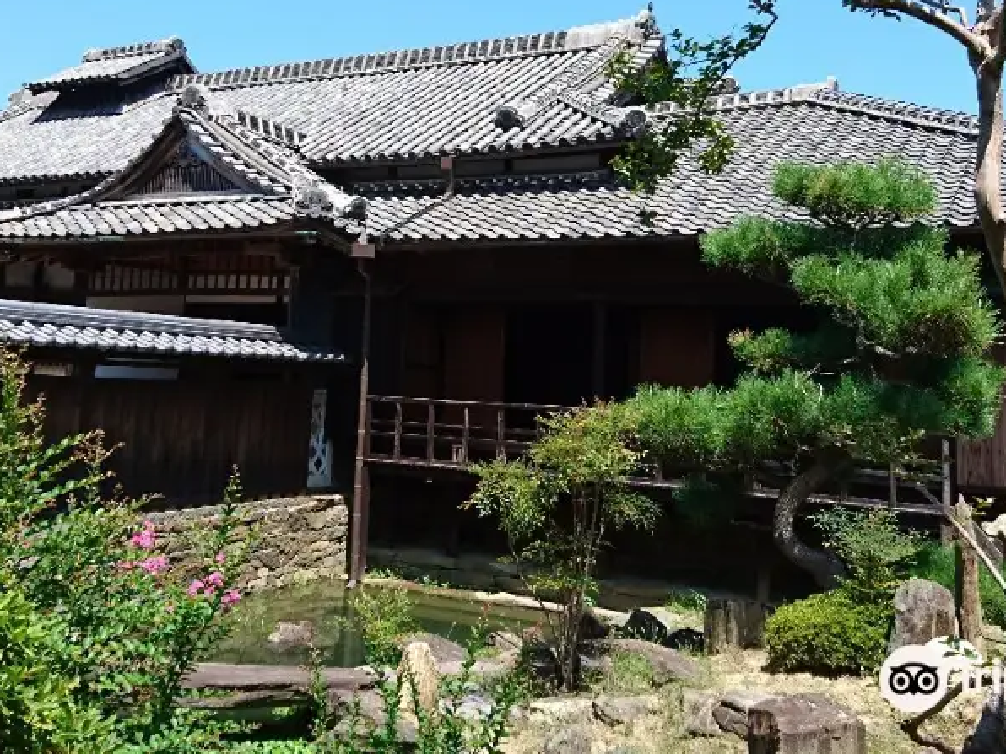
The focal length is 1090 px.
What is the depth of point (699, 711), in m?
7.67
